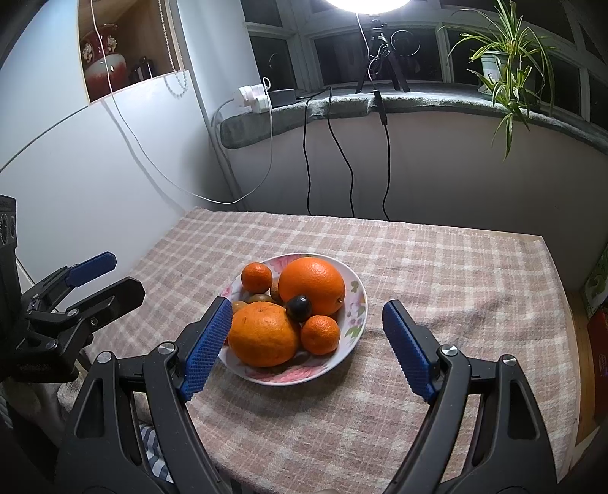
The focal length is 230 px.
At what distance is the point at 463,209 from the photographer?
41.7 centimetres

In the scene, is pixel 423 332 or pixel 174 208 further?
pixel 174 208

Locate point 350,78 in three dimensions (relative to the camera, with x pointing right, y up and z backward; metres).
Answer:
(0.236, 0.861, -1.012)

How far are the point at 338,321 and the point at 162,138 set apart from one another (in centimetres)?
58.2

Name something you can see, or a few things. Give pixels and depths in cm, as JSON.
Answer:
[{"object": "table", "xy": [456, 273], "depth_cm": 26.4}, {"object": "floral plate", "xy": [355, 300], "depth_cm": 24.4}, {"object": "dark plum", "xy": [299, 308], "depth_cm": 20.8}]

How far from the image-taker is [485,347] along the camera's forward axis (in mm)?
175

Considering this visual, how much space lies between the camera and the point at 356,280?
259 mm

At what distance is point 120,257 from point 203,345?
0.53 m

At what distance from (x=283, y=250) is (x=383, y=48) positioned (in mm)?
470

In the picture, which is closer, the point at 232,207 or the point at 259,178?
the point at 259,178

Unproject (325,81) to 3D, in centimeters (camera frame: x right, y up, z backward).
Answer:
(10.9, 86.9, -106.9)

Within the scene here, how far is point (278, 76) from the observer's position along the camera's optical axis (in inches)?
37.26

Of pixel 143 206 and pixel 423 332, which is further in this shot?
pixel 143 206

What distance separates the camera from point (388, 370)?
0.19 metres

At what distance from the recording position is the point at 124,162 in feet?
1.31

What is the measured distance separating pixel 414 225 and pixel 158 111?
2.106 ft

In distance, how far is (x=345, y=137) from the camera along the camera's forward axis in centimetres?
45.0

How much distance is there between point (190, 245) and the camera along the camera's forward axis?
1.511 ft
